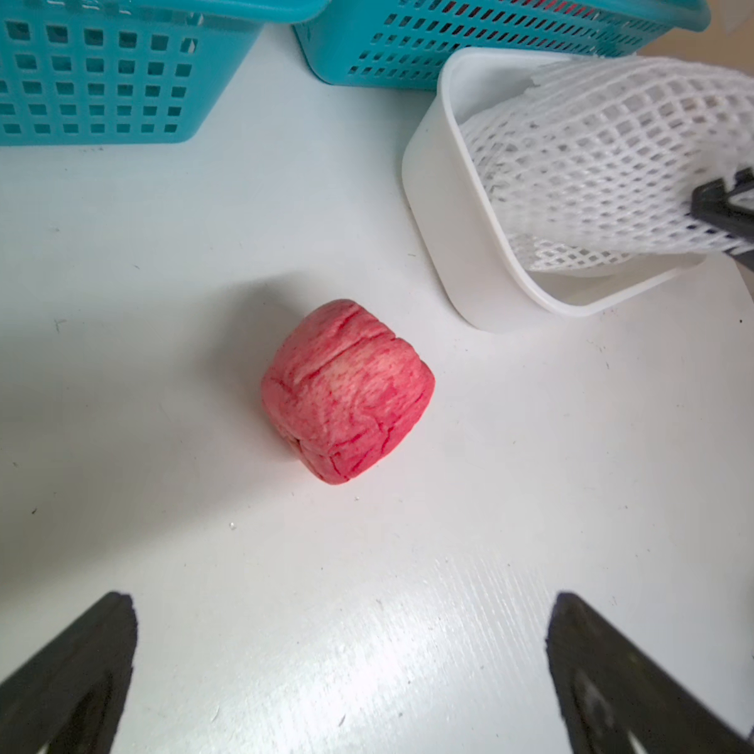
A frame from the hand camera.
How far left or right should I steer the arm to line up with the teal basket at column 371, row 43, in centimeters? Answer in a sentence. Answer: That's 1.7 centimeters to the right.
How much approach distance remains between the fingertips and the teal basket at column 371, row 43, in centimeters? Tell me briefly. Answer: 23.2 centimeters more.
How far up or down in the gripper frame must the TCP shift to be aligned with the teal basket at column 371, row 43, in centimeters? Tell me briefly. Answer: 13.7 centimeters up in the tool frame.
